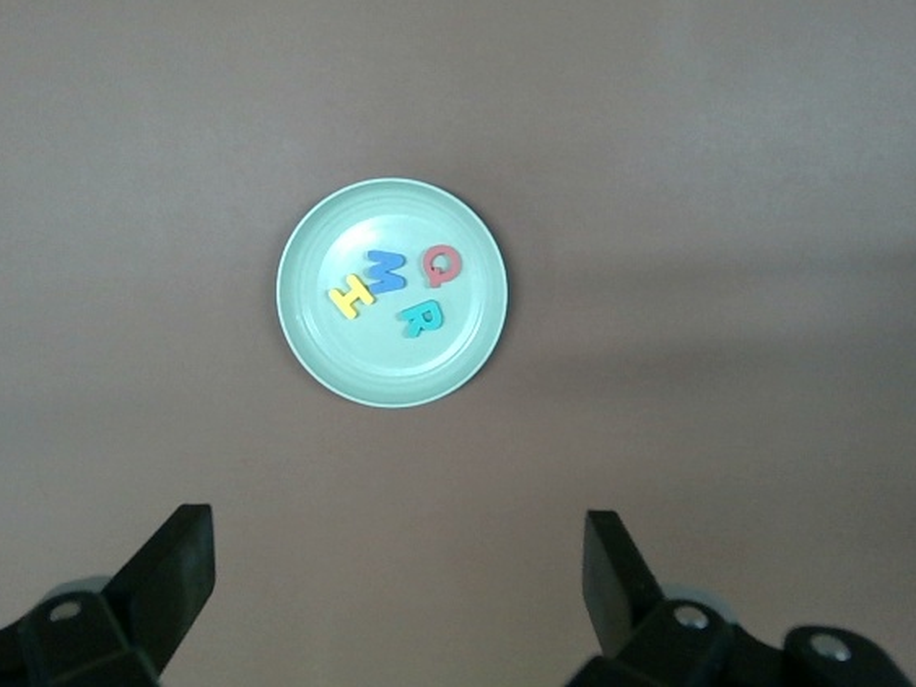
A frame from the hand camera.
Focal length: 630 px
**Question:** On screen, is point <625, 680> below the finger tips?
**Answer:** Yes.

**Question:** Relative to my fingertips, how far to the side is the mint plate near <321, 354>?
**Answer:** 9.6 cm to the left.

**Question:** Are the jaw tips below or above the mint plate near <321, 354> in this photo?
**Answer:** Below.

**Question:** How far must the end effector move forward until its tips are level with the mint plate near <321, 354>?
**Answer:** Roughly 40.0 cm.

